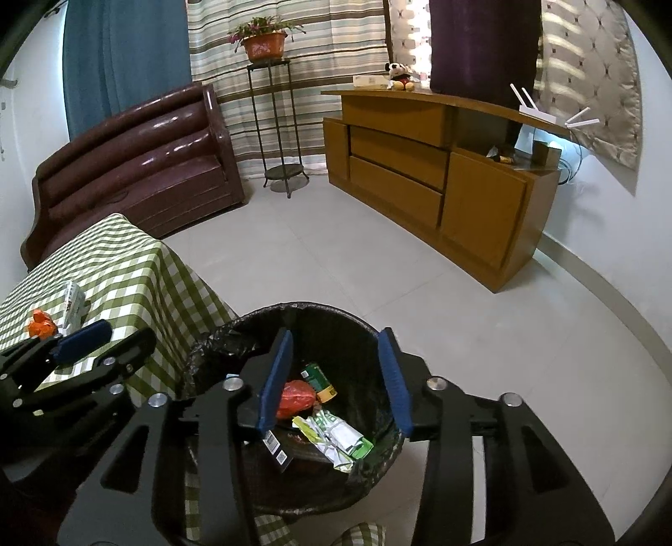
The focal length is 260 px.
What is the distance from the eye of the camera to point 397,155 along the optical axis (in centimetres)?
104.2

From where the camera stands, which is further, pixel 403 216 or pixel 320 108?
pixel 320 108

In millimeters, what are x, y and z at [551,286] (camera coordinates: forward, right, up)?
(866, 962, -72)

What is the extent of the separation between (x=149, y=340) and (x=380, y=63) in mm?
1965

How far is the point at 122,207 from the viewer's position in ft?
3.796

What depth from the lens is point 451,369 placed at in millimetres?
684

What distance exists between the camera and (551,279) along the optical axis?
35.32 inches

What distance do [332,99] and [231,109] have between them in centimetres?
83.5

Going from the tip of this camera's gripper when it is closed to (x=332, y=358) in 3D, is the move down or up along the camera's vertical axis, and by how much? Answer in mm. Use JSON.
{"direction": "down", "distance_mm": 63}

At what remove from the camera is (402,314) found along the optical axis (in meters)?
0.871

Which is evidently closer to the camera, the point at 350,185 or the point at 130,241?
the point at 130,241

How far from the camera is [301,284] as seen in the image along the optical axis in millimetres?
1034

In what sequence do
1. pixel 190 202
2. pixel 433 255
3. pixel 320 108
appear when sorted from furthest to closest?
pixel 320 108
pixel 190 202
pixel 433 255

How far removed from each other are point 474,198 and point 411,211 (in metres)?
0.379

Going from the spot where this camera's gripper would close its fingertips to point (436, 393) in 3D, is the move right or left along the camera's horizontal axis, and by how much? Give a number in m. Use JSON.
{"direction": "right", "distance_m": 0.030}

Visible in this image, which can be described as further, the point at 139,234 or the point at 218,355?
the point at 139,234

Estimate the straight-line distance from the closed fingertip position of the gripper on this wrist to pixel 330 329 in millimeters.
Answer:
147

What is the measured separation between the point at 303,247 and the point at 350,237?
0.760 feet

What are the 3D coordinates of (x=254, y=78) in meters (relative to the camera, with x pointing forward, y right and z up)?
(1.427, -0.600, 1.390)

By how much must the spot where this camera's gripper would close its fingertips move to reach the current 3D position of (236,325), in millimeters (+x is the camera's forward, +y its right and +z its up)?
(137, -112, -25)

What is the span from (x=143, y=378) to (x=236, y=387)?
0.154 meters

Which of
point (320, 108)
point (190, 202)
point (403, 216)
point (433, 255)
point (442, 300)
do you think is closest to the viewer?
point (442, 300)

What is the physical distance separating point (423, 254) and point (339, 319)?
92.9 cm

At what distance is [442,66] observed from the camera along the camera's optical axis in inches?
37.62

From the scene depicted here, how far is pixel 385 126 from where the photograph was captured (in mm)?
977

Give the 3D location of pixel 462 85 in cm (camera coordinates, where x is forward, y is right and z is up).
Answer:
(92.3, 61.9, 91.4)

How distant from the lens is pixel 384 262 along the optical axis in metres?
1.088
